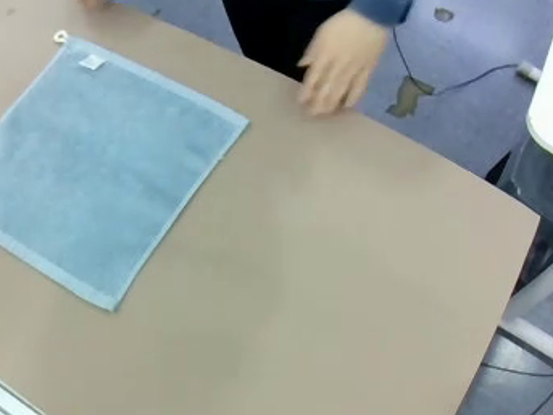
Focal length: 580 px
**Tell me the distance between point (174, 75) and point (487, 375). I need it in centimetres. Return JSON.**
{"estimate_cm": 125.4}

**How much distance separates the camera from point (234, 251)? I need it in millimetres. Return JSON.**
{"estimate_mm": 760}

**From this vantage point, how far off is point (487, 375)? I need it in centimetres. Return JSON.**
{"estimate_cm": 159.4}

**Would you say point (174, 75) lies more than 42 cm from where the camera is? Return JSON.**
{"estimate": true}

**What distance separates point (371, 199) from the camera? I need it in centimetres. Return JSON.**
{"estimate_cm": 80.6}

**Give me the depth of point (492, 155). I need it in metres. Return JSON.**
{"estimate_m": 1.939}

